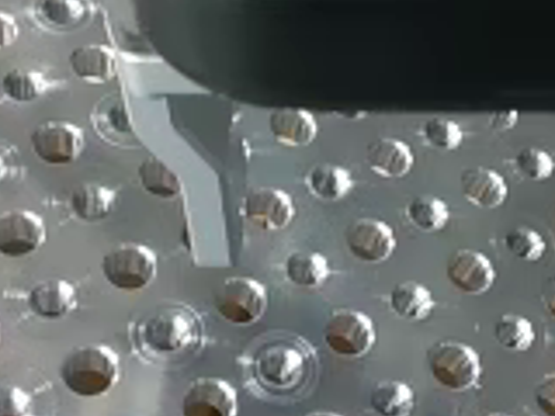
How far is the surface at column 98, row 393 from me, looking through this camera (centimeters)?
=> The depth is 17.6 centimeters.
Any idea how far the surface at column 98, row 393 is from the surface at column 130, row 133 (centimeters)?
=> Somewhere around 5.1 centimeters.
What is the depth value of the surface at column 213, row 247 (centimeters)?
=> Looks like 17.4 centimeters.
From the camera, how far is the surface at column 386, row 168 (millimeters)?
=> Looks like 207 millimeters.
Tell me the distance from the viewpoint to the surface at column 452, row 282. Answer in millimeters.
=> Roughly 197 millimeters from the viewpoint.
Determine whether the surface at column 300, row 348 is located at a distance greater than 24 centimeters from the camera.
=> no
